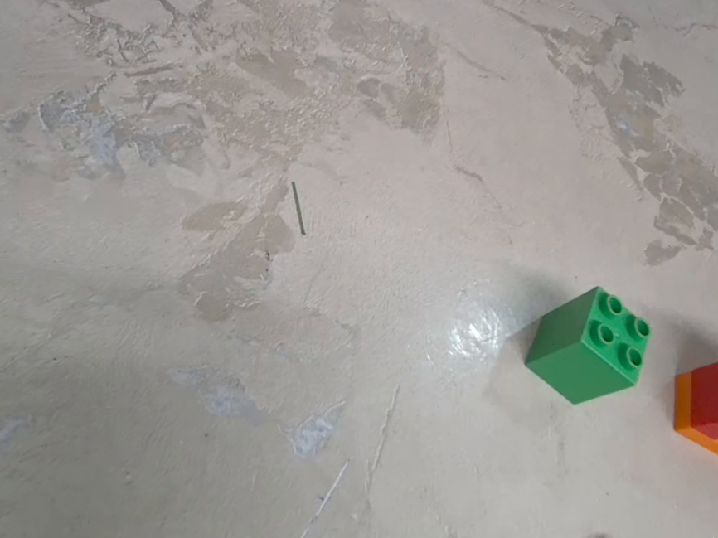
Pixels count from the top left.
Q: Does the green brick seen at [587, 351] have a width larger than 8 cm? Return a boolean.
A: False
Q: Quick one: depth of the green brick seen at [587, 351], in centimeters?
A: 24.2 cm
